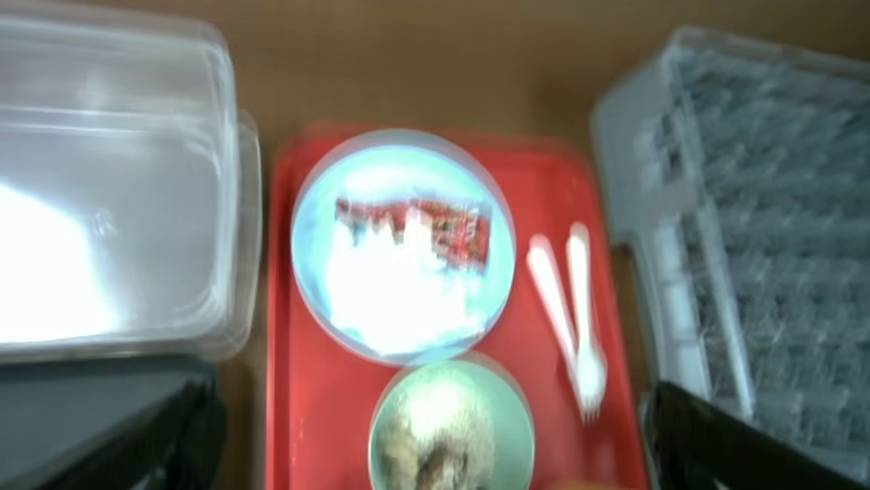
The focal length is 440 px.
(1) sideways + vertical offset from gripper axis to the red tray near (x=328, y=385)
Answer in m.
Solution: You'd move 0.081 m to the left and 0.167 m down.
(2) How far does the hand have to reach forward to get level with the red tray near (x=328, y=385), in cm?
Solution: 18.0 cm ahead.
